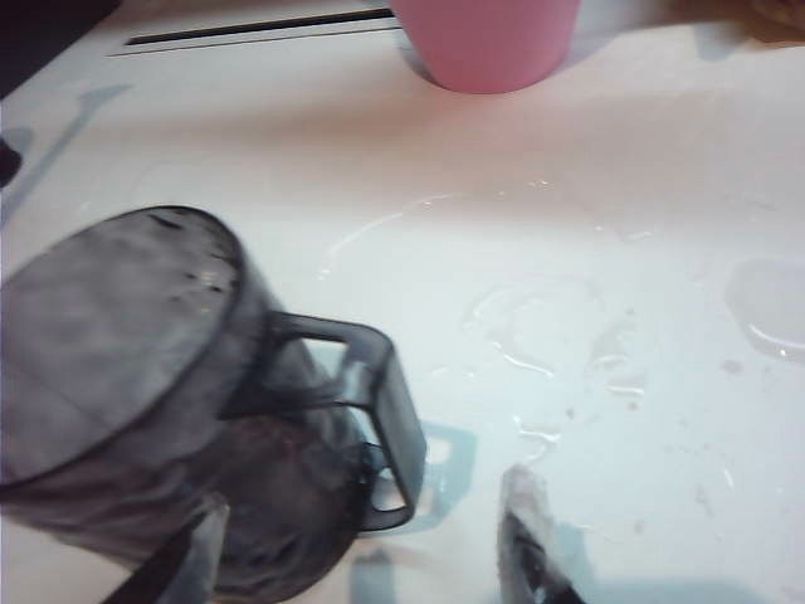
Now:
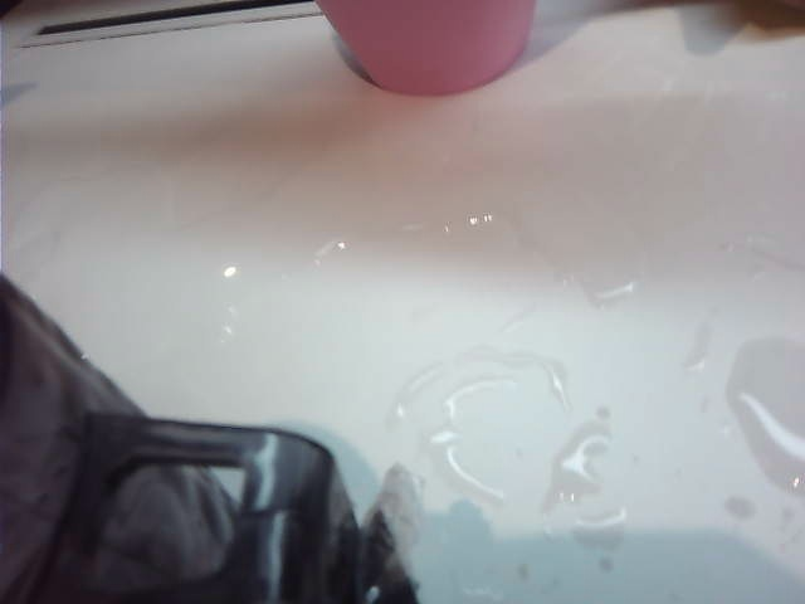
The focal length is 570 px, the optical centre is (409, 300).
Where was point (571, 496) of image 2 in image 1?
[606, 365]
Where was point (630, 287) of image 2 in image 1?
[650, 232]
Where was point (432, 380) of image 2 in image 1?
[495, 296]
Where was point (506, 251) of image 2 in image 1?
[552, 205]
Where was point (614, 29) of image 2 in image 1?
[639, 42]
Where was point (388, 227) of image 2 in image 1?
[454, 190]
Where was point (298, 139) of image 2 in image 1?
[373, 127]
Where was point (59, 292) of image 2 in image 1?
hidden
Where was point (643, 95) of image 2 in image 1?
[662, 91]
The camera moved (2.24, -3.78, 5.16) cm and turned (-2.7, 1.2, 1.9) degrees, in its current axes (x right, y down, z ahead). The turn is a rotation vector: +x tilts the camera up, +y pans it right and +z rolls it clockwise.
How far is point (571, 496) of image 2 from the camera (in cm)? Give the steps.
Same point in image 1: (606, 365)
Lens distortion: small
With the camera's turn undone = (606, 365) rotated by (2.7, -1.2, -1.9) degrees = (594, 331)
Shift in y = 331 - 496 = -165 px
Pixels from centre = 331 - 300 = 31 px
Depth = (focal length · move down - pixels from centre · move ahead) / shift = (570 · (-3.78) - 31 · 5.16) / (-165) = (-2154.6 - 159.96) / (-165) = -2314.56 / (-165) = 14.0 cm
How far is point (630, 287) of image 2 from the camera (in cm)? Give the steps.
Same point in image 1: (650, 232)
Lens distortion: small
With the camera's turn undone = (650, 232) rotated by (2.7, -1.2, -1.9) degrees = (635, 198)
Shift in y = 198 - 287 = -89 px
Pixels from centre = 198 - 300 = -102 px
Depth = (focal length · move down - pixels from centre · move ahead) / shift = (570 · (-3.78) - (-102) · 5.16) / (-89) = (-2154.6 - (-526.32)) / (-89) = -1628.28 / (-89) = 18.3 cm
